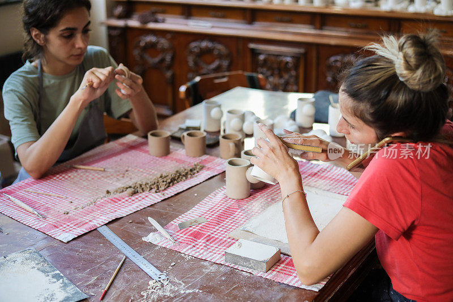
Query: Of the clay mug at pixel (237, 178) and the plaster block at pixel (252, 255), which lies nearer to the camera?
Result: plaster block
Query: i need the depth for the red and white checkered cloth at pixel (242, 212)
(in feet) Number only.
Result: 5.3
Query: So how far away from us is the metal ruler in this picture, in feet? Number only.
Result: 4.8
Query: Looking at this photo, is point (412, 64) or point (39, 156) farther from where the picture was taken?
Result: point (39, 156)
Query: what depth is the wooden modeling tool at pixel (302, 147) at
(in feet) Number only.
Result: 5.2
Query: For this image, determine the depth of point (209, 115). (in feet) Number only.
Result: 7.1
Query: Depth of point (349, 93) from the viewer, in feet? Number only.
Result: 4.6
